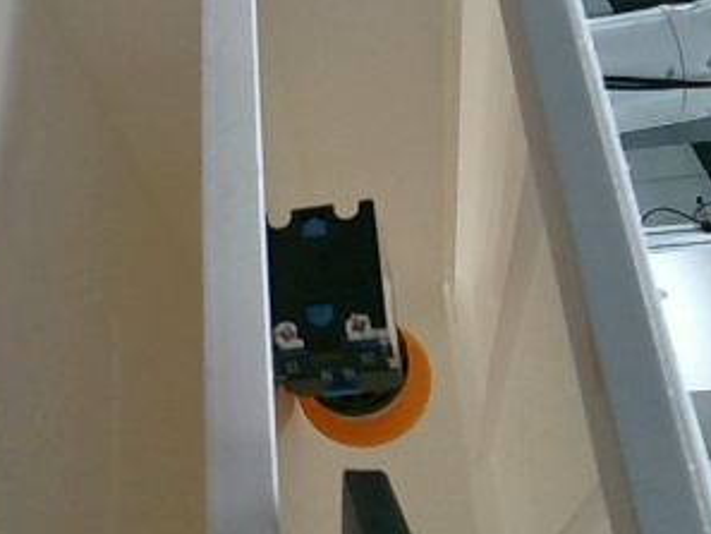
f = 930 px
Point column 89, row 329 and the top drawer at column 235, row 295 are 0.083 m apart.
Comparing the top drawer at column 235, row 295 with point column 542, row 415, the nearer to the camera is the top drawer at column 235, row 295.
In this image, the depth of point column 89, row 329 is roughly 0.234 m.
